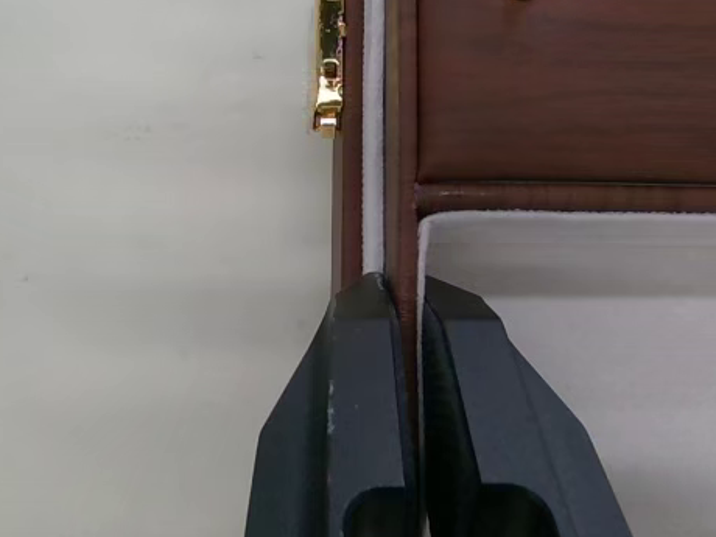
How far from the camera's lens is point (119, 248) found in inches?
6.45

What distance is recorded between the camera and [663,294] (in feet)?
0.34

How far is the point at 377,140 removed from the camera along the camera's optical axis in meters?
0.09

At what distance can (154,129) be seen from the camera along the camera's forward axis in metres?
0.17

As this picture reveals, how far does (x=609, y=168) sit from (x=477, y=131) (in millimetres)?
19

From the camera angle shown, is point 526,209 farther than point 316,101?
No

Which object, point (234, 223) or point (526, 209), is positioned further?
point (234, 223)

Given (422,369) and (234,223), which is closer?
(422,369)

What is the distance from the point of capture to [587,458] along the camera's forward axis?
6.3cm

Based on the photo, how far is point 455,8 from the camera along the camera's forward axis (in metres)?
0.09

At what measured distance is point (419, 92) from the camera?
85 mm

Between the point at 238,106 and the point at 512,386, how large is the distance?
0.423ft

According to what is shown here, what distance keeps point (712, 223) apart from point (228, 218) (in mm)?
116

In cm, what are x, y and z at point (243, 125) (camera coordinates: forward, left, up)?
(17.0, 3.2, 4.0)

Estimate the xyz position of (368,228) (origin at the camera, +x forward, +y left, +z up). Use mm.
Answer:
(92, -1, 6)

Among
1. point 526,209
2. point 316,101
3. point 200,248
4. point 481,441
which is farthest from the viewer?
point 200,248

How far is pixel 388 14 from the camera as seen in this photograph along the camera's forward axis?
0.09m

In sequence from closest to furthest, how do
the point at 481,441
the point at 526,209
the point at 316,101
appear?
the point at 481,441 < the point at 526,209 < the point at 316,101

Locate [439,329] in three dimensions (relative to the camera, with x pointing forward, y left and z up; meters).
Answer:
(0.075, -0.010, -0.007)

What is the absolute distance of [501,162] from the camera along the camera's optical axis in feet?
0.28

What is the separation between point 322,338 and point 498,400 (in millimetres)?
22
